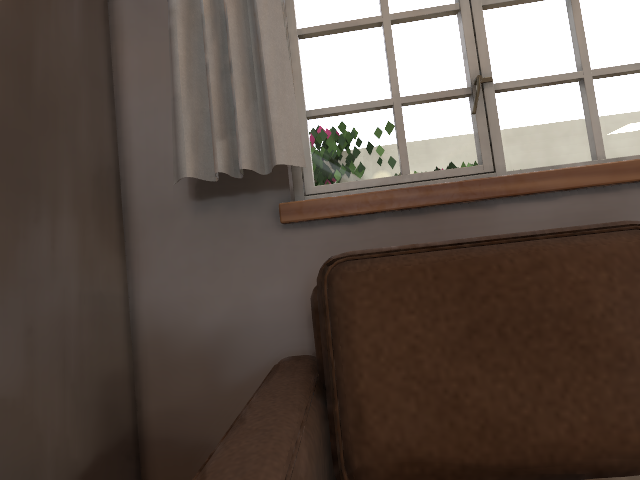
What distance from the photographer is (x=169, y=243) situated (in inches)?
35.65

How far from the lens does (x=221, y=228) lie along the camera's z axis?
0.896 meters

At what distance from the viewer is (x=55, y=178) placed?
2.352 feet

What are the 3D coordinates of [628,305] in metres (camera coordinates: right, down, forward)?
(0.441, 0.094, 0.498)

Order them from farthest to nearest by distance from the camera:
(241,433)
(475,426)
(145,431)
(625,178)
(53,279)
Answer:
(145,431)
(625,178)
(53,279)
(475,426)
(241,433)

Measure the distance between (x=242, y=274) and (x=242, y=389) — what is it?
0.285 metres

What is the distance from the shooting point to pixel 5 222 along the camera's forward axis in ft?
1.971

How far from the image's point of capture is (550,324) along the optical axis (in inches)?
19.67

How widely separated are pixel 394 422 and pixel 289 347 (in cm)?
41.5

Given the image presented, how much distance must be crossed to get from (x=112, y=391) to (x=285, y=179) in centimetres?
64.6

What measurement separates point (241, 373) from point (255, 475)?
56.7cm

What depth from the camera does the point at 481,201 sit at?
0.846m

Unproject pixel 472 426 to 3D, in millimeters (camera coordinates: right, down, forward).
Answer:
(209, 256, 479)

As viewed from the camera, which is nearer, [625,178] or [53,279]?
[53,279]

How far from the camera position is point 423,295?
533mm

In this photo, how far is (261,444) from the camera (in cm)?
38.6

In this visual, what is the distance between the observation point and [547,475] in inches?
18.40

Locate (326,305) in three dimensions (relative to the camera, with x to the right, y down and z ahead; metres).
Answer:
(0.011, 0.107, 0.568)

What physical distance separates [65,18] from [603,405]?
125.4 cm

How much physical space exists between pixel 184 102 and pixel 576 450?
88.9 centimetres

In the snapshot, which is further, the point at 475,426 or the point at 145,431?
the point at 145,431

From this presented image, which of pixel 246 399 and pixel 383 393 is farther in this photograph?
pixel 246 399

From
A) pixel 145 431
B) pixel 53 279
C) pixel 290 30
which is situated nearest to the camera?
pixel 53 279
